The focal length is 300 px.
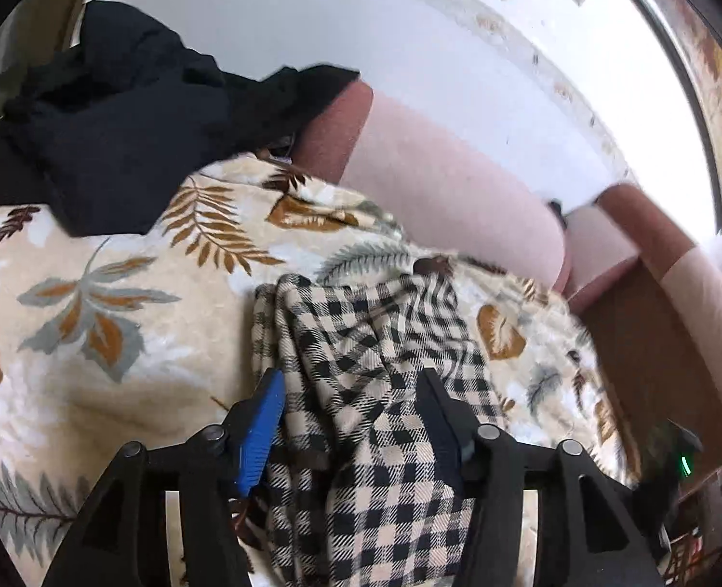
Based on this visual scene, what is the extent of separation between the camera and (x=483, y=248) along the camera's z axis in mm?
611

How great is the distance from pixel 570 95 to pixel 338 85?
0.73 m

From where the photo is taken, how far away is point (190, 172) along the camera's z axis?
1.020ft

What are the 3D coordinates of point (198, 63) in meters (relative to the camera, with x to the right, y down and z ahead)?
(-0.226, -0.328, 0.278)

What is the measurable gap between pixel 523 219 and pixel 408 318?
52.4cm

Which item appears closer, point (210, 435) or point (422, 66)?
point (210, 435)

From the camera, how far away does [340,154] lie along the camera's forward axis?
18.85 inches

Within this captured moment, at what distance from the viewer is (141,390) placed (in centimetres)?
16.2

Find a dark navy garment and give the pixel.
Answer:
(113, 133)

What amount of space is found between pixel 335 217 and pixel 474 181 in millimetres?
315

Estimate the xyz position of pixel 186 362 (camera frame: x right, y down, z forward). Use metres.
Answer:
(-0.138, 0.055, 0.202)

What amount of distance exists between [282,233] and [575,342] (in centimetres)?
72.2

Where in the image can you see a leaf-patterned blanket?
(89,321)

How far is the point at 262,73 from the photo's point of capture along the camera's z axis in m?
0.57

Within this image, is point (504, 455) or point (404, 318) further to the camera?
point (404, 318)

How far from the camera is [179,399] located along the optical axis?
17.9 centimetres

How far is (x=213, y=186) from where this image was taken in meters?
0.35

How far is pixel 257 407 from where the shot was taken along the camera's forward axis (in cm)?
8.6

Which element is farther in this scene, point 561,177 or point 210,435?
point 561,177
